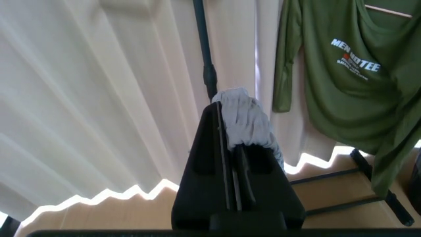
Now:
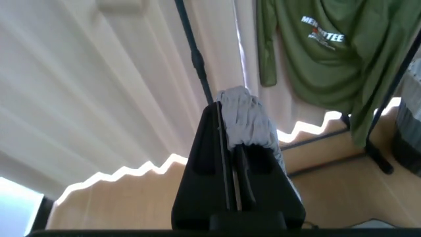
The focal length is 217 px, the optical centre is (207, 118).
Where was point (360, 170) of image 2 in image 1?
[375, 217]
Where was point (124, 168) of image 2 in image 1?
[108, 191]
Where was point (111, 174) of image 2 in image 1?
[91, 197]
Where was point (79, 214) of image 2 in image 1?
out of view
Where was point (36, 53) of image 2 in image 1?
[19, 50]
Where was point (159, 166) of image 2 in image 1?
[148, 191]
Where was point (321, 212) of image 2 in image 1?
out of view
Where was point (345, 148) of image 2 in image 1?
[356, 189]
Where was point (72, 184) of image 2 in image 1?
[44, 205]
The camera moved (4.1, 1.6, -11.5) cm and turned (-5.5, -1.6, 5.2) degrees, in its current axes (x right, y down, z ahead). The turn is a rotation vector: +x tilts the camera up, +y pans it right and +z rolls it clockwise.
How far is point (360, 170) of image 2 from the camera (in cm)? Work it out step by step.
In image 1: (375, 217)
Lens distortion: small
With the camera's turn undone = (375, 217) rotated by (5.5, 1.6, -5.2) degrees = (386, 179)
Disparity in x = 386 - 360 = 26 px
Pixels from centre = 386 - 207 = 179 px
Depth = (focal length * move right - pixels from centre * move ahead) / disparity = (217 * 4.1 - 179 * (-11.5)) / 26 = (889.7 - (-2058.5)) / 26 = 2948.2 / 26 = 113.4 cm
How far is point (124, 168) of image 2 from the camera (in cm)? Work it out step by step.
In image 1: (108, 191)
Lens distortion: small
With the camera's turn undone = (108, 191) rotated by (5.5, 1.6, -5.2) degrees = (124, 176)
Disparity in y = 176 - 168 = 8 px, too small to triangulate
Estimated depth ≈ 144.0 cm
